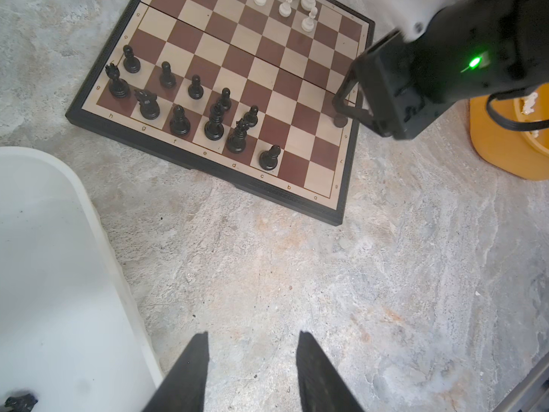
lateral gap from the gripper to the board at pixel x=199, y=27 (cm; positive means right): -5.7
lateral gap from the gripper to the white plastic tub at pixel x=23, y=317 (cm; count right as positive): -18.2
lateral gap from the gripper to the black pawn at pixel x=131, y=63 (cm; count right as positive): -11.7
the black pawn at pixel x=131, y=63 range from camera (cm): 25.0
forward gap from fingertips along the tool axis to the white plastic tub (cm): 8.2
the board distance along gripper axis (cm): 27.8
Own-frame vertical fingertip shift toward the board: up
